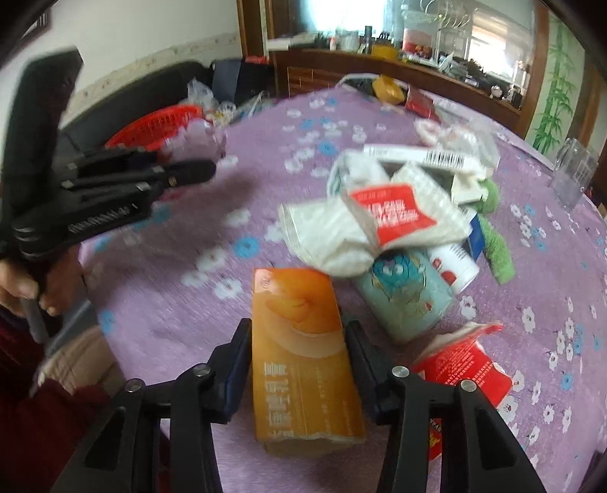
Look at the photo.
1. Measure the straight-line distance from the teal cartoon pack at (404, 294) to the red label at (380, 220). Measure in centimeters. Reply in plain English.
A straight line from the teal cartoon pack at (404, 294) to the red label at (380, 220) would be 5.1 cm long.
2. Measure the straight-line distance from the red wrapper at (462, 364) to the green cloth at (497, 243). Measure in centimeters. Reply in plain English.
A straight line from the red wrapper at (462, 364) to the green cloth at (497, 243) would be 12.9 cm long.
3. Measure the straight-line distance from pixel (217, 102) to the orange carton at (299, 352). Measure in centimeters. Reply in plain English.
A straight line from pixel (217, 102) to the orange carton at (299, 352) would be 123.6 cm long.
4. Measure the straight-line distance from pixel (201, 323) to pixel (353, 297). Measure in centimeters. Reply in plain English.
A straight line from pixel (201, 323) to pixel (353, 297) would be 10.8 cm long.
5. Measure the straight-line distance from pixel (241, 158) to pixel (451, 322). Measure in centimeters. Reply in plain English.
A straight line from pixel (241, 158) to pixel (451, 322) would be 28.8 cm long.
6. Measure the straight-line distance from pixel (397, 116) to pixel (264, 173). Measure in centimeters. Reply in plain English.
A straight line from pixel (397, 116) to pixel (264, 173) would be 31.9 cm long.
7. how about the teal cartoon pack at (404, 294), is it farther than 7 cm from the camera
yes
